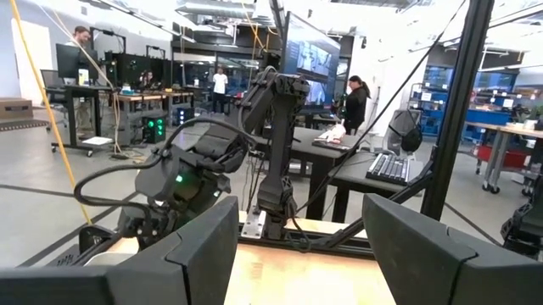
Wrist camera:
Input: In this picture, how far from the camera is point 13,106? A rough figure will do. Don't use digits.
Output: four hundred sixty-nine centimetres
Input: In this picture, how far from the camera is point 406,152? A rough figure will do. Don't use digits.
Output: three hundred thirty-one centimetres
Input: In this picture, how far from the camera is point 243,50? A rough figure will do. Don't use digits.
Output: five hundred eighty centimetres
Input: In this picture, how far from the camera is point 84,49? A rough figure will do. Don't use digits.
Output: three hundred eighty-five centimetres
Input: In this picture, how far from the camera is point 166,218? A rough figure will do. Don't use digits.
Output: thirty-nine centimetres
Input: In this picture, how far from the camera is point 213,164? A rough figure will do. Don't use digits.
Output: forty centimetres
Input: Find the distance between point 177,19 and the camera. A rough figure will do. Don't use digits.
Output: five hundred sixty-four centimetres
